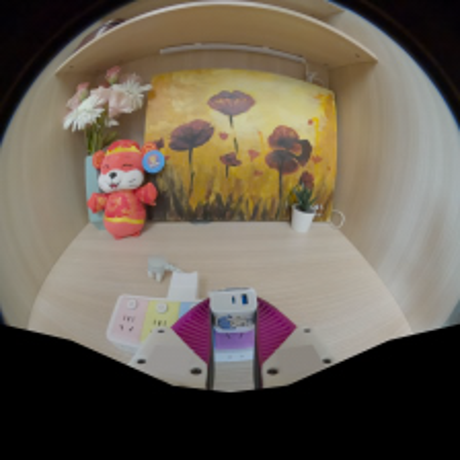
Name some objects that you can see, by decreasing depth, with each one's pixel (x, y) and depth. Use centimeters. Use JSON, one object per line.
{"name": "small potted plant", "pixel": [302, 212], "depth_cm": 41.6}
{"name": "yellow flower painting", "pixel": [235, 144], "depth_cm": 38.1}
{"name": "red plush toy", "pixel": [124, 198], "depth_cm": 33.6}
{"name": "blue vase", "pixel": [91, 175], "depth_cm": 32.2}
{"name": "white power plug", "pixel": [157, 265], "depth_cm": 25.9}
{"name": "colorful power strip", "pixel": [132, 319], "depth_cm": 17.2}
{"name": "white power adapter", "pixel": [233, 309], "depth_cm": 12.5}

